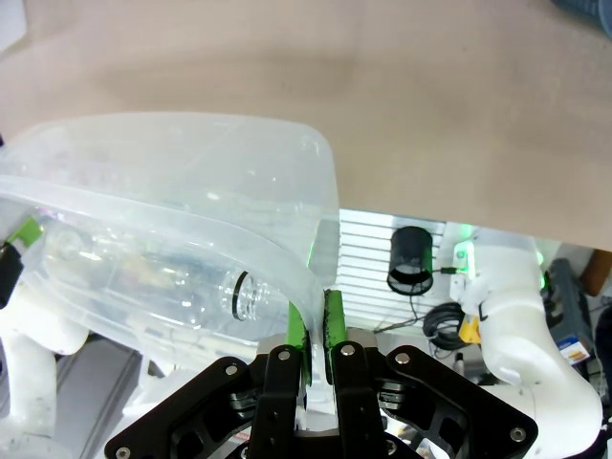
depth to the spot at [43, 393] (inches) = 19.4
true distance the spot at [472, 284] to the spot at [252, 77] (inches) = 18.0
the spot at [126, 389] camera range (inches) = 105.2
